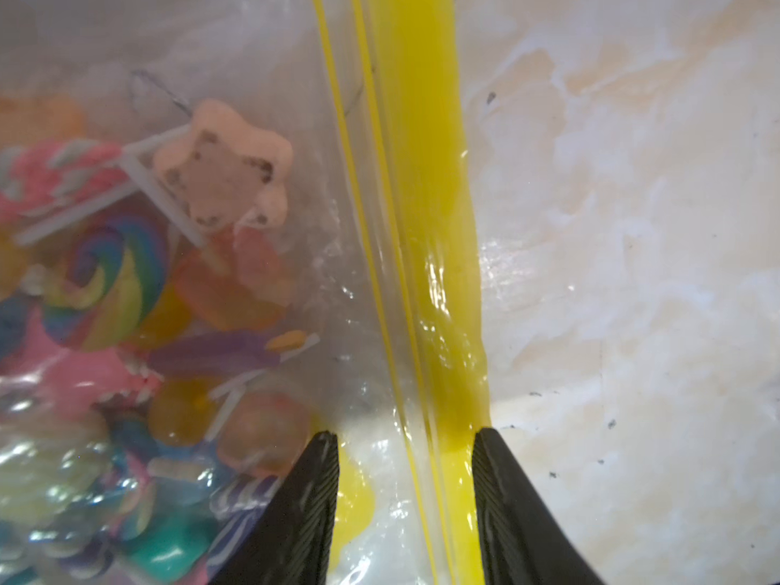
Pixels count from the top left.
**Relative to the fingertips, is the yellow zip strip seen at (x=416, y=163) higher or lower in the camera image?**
higher

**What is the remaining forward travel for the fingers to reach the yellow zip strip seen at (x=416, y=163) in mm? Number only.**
20

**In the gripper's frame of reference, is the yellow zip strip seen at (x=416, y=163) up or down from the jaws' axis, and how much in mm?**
up: 68

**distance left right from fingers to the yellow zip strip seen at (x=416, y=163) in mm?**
right: 4

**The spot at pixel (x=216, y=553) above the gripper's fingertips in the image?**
no

